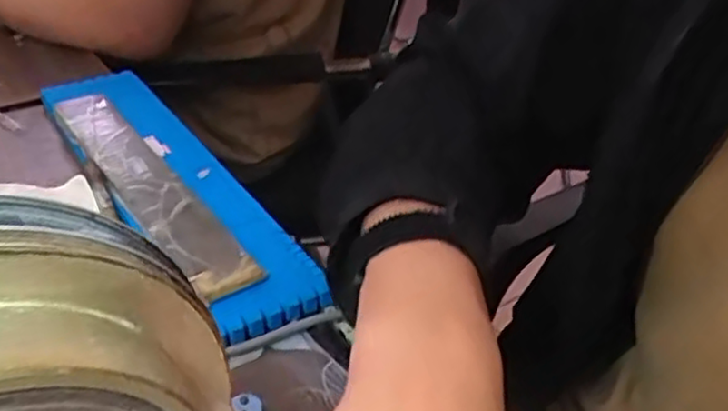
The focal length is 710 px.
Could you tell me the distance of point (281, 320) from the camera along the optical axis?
40.1 cm

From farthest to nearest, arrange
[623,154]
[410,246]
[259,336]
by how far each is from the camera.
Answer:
[259,336] > [623,154] > [410,246]

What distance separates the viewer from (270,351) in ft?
1.267

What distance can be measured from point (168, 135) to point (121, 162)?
54mm

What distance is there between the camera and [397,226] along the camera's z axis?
31.0 cm

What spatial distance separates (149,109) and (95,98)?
0.045 meters

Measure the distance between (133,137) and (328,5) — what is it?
0.387 m

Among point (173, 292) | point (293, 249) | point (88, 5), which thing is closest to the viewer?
point (173, 292)

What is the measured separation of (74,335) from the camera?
5.49 inches

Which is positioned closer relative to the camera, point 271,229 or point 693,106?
point 693,106

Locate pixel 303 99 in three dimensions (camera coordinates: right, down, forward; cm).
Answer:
(-7.2, -12.7, 85.3)

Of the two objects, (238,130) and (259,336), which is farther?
(238,130)

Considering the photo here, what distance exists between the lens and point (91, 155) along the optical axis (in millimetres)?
508

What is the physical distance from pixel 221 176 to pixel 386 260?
238 mm

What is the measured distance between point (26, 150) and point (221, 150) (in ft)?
1.009

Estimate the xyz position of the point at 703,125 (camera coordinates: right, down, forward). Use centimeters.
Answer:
(14.9, -3.5, 31.2)

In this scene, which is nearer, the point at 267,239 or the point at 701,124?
the point at 701,124

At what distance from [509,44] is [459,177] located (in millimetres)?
71

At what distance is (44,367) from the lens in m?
0.125

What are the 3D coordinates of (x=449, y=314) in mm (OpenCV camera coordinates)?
(32, 40, 263)

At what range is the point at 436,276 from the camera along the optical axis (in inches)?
11.11

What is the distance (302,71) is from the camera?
0.772m

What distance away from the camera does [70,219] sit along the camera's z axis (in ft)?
0.505
